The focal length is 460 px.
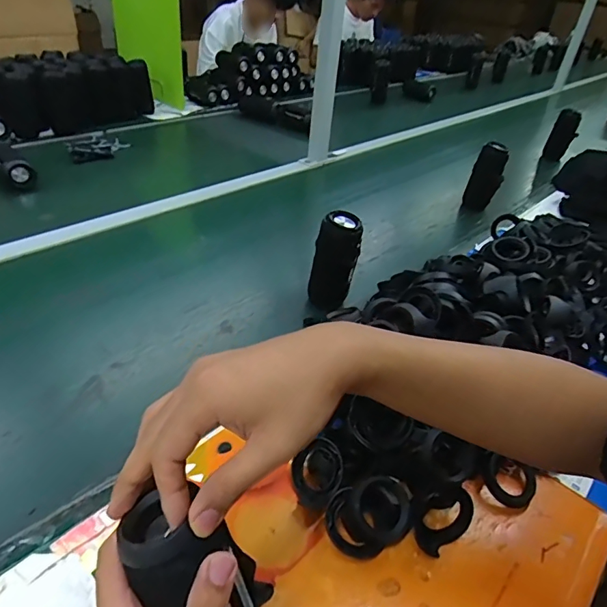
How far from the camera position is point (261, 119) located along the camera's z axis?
1641mm

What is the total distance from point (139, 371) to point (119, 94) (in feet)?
3.817

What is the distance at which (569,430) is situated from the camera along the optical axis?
34.8 centimetres

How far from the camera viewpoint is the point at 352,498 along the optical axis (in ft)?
1.437

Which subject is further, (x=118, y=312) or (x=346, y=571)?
(x=118, y=312)

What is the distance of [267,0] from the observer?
2.102 metres

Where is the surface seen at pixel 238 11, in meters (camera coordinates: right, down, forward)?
(-0.309, -1.382, 2.170)

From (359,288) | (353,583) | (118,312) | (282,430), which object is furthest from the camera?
(359,288)

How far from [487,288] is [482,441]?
30.7 cm

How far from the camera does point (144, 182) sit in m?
1.578

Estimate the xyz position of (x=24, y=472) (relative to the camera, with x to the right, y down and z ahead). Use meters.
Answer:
(-0.289, 0.175, 0.475)

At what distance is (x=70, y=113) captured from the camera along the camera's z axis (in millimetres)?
1333

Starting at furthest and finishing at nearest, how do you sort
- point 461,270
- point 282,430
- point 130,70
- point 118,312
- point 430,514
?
point 130,70 > point 118,312 > point 461,270 > point 430,514 > point 282,430

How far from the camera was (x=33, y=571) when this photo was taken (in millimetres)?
394

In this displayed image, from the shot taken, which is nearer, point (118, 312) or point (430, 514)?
point (430, 514)

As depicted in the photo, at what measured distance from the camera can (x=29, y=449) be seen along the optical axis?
497 mm

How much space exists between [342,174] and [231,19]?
4.253ft

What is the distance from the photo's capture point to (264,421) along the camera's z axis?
0.277 meters

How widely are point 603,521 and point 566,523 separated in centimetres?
4.1

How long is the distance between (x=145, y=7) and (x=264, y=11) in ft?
3.007

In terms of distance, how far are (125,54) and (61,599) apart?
173.5 cm

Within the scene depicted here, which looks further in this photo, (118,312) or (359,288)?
(359,288)

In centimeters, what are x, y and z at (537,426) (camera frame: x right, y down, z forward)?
(17.8, 9.4, 35.0)
